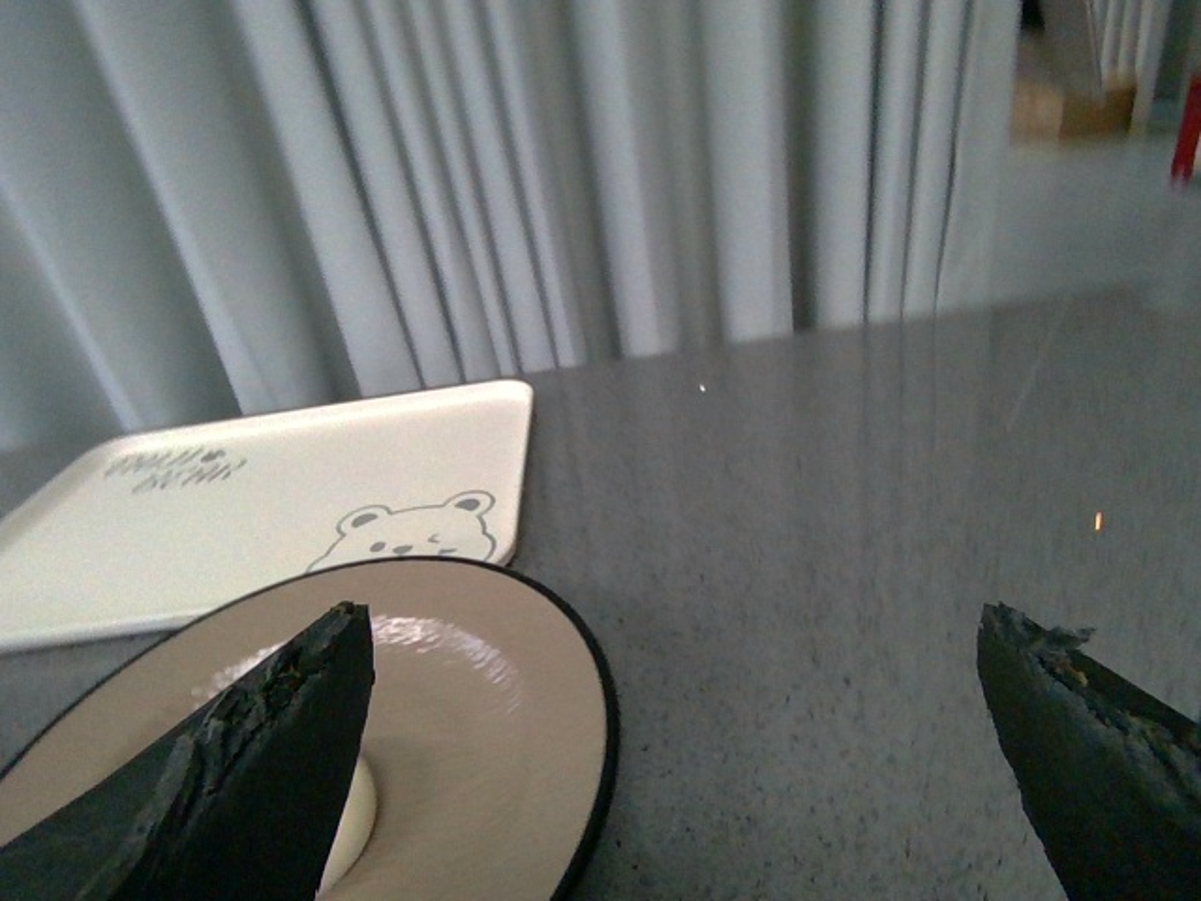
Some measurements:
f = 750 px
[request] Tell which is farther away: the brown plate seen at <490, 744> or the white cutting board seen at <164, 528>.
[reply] white cutting board
